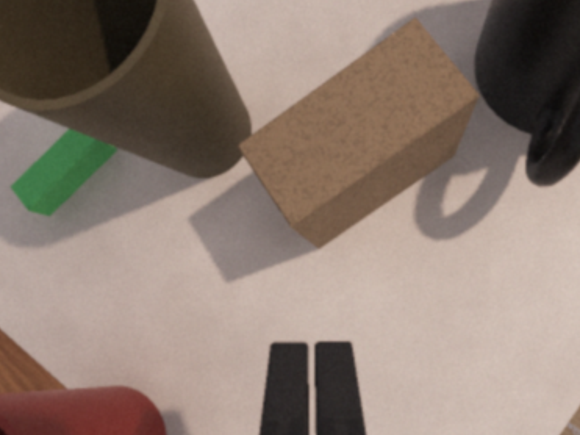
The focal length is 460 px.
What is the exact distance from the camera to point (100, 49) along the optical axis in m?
0.196

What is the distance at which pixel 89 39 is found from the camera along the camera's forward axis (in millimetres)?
190

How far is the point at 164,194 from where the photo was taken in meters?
0.242

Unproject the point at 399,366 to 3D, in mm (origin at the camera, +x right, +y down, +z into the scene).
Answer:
(49, 67, 202)

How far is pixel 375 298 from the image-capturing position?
0.210 metres

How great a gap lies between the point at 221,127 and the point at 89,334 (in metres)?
0.128

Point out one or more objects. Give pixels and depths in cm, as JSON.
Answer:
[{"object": "cup", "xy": [85, 33], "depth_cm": 18.8}, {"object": "mug", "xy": [576, 21], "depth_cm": 13.5}, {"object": "block", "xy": [61, 171], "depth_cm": 23.8}, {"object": "box", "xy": [363, 135], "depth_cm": 15.7}]

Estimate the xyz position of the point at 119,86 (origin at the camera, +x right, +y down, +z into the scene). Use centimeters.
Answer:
(-4.7, -3.6, 13.3)

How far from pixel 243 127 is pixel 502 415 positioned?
0.172 m

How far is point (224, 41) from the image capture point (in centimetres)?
25.1

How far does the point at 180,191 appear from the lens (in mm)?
241

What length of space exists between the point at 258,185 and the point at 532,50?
0.424 feet

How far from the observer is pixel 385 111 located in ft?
0.516

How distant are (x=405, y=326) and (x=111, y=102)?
14.8 centimetres

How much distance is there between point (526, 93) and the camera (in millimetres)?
182
